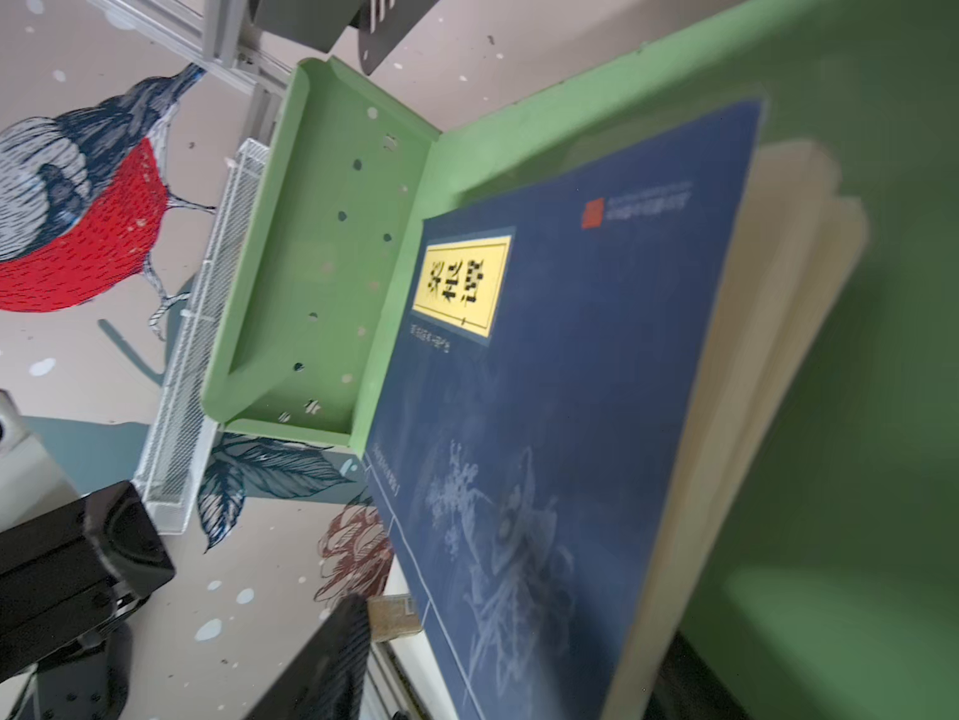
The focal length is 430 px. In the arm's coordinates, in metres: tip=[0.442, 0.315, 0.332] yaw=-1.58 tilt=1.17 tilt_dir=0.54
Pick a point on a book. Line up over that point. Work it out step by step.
Book: at (622, 297)
Where the gripper would land: (507, 612)
Offset right in the image ~ 0.046 m
Offset up in the image ~ 0.053 m
Image right, in the arm's axes = (cos(yaw), sin(yaw)) = (cos(-1.58), sin(-1.58)) = (-0.009, -1.000)
Image up, in the arm's axes = (-sin(yaw), cos(yaw)) = (1.000, -0.009)
Move = offset right * image right + offset up * image up = 0.046 * (-0.009, -1.000) + 0.053 * (1.000, -0.009) = (0.053, -0.046) m
Target = tip + move = (0.442, 0.315) + (0.053, -0.046) = (0.495, 0.269) m
Distance to move = sqrt(0.053**2 + (-0.046)**2) = 0.070 m
Already lined up (within 0.02 m)? 0.070 >= 0.02, so no
